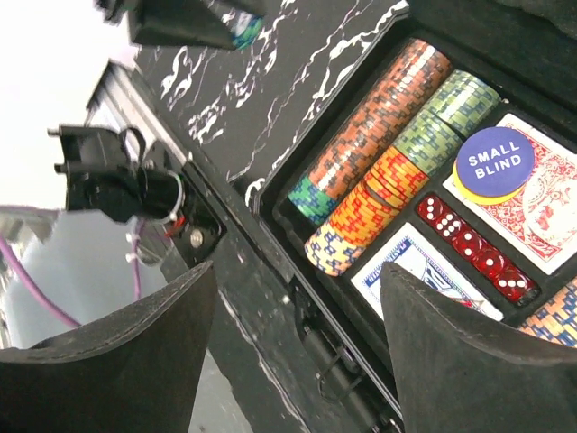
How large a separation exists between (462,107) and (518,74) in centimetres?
3.8

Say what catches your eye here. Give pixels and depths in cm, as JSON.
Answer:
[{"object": "dice", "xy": [473, 248], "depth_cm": 26.0}]

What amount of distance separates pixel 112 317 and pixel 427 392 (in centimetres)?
7.8

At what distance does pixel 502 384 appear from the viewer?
5.8 centimetres

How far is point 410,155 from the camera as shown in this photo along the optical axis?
0.276 meters

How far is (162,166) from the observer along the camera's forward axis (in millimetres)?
536

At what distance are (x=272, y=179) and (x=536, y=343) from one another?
11.29 inches

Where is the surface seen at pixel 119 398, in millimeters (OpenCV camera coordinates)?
(-31, 33, 71)

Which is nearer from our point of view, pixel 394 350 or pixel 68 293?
pixel 394 350

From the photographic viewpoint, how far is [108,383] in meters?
0.067

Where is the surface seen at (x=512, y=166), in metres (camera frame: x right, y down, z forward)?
(0.144, -0.032, 0.246)

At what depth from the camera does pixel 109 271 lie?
0.580 m

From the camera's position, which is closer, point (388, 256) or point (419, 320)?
point (419, 320)

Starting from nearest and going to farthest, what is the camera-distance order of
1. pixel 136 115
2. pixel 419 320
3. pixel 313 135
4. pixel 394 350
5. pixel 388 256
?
pixel 419 320 → pixel 394 350 → pixel 388 256 → pixel 313 135 → pixel 136 115

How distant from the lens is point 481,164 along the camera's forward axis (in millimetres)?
257

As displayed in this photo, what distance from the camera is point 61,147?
0.377 meters

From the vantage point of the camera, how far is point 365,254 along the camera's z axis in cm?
30.8

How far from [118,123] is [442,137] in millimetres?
535
